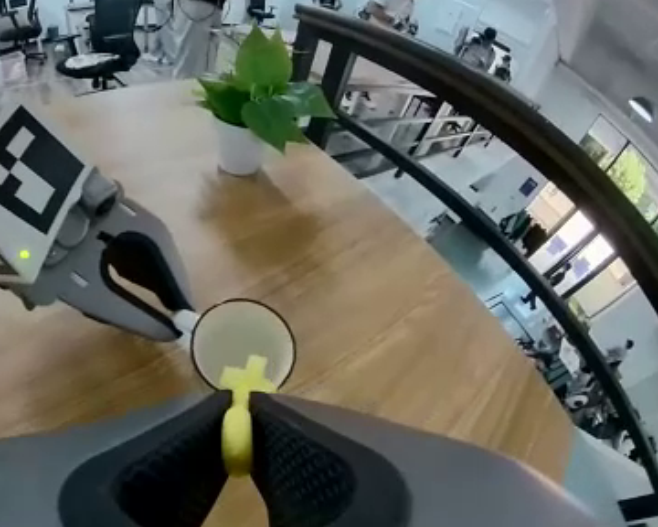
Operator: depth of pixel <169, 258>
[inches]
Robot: 7.8 inches
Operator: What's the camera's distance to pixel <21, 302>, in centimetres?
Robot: 18.7 centimetres
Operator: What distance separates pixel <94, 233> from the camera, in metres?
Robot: 0.140 metres
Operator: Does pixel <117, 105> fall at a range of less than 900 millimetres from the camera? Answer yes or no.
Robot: yes
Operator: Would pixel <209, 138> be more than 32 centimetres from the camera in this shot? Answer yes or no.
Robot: yes
